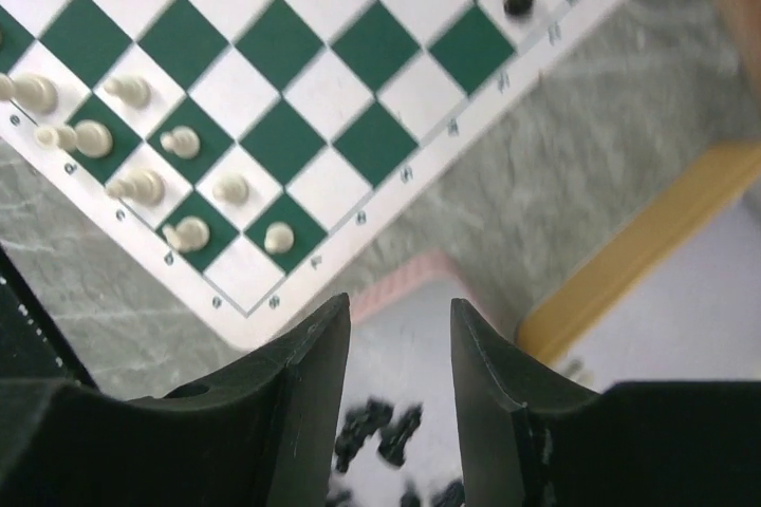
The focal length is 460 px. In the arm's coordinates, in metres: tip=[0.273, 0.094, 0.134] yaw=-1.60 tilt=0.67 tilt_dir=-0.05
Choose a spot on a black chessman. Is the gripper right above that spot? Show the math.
Black chessman: pixel (398, 432)
Spot straight below the gripper: (404, 240)
Error right in the picture ≈ -0.005 m
Error up in the picture ≈ -0.122 m
Picture right, in the arm's axes = (cos(yaw), sin(yaw)) = (cos(-1.60), sin(-1.60)) = (-0.029, -1.000)
Picture up, in the arm's axes = (-sin(yaw), cos(yaw)) = (1.000, -0.029)
Move = error right × picture right + error up × picture up = -0.005 × (-0.029, -1.000) + (-0.122) × (1.000, -0.029) = (-0.122, 0.009) m
Goal = tip + move = (0.273, 0.094) + (-0.122, 0.009) = (0.151, 0.103) m
Length of the move = √((-0.122)² + 0.009²) = 0.122 m
Lined up (within 0.02 m)? 0.122 ≥ 0.02, so no
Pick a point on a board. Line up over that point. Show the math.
Board: pixel (336, 94)
Spot straight below the gripper: (404, 240)
Error right in the picture ≈ -0.037 m
Error up in the picture ≈ 0.083 m
Picture right, in the arm's axes = (cos(yaw), sin(yaw)) = (cos(-1.60), sin(-1.60)) = (-0.029, -1.000)
Picture up, in the arm's axes = (-sin(yaw), cos(yaw)) = (1.000, -0.029)
Move = error right × picture right + error up × picture up = -0.037 × (-0.029, -1.000) + 0.083 × (1.000, -0.029) = (0.084, 0.035) m
Goal = tip + move = (0.273, 0.094) + (0.084, 0.035) = (0.357, 0.129) m
Length of the move = √(0.084² + 0.035²) = 0.091 m
Lined up to begin with (within 0.02 m)? 0.091 ≥ 0.02, so no
